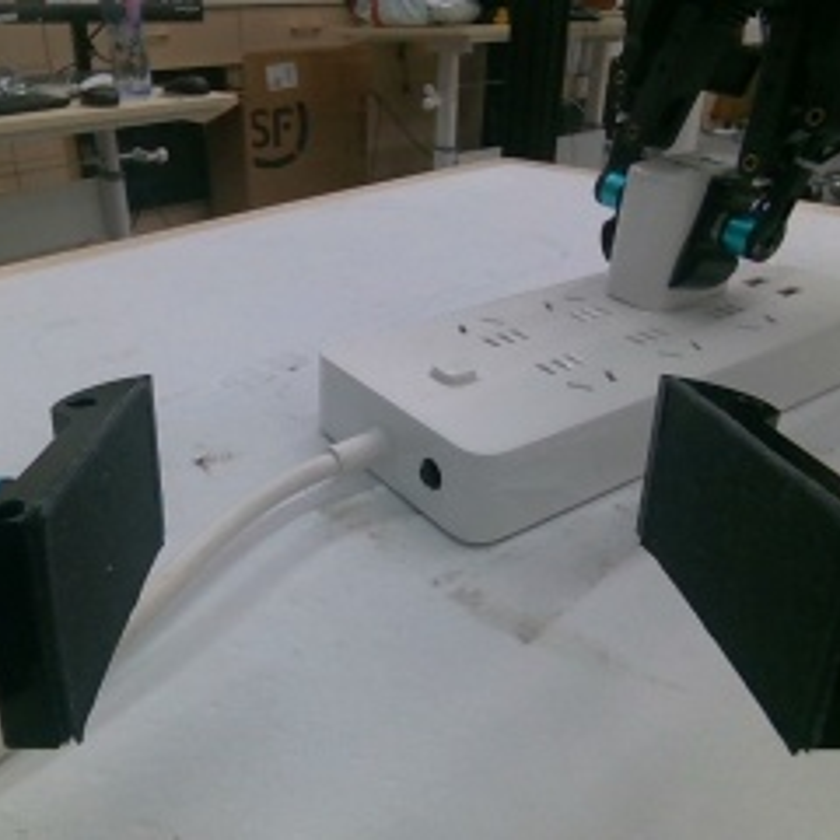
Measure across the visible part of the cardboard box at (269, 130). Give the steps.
True size ≈ 60.5 cm
Edge pixels: (207, 134), (364, 125)
Apparent size = √((364 - 207)² + (134 - 125)²) = 157 px
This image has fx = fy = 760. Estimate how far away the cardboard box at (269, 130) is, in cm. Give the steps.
Distance = focal length × true size / apparent size = 760 × 60.5 / 157 = 292.9 cm
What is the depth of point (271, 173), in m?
2.75
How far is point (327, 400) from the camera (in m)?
0.25
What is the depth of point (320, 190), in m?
2.91
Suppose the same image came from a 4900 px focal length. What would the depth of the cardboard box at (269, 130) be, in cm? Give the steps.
Distance = focal length × true size / apparent size = 4900 × 60.5 / 157 = 1888.2 cm
